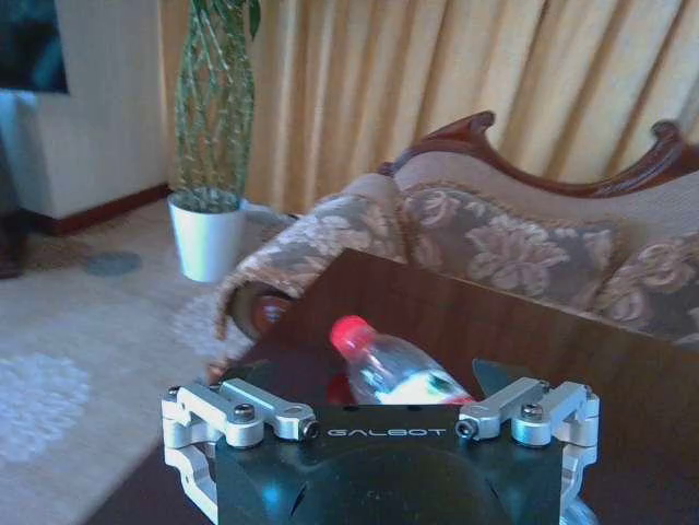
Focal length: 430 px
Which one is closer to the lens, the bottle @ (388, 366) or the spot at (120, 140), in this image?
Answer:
The bottle @ (388, 366)
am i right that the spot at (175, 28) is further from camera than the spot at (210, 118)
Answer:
Yes
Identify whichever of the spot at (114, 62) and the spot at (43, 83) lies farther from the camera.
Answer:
The spot at (114, 62)
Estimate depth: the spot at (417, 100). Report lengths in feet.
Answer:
7 ft
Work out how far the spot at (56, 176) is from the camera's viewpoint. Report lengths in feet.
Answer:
7 ft
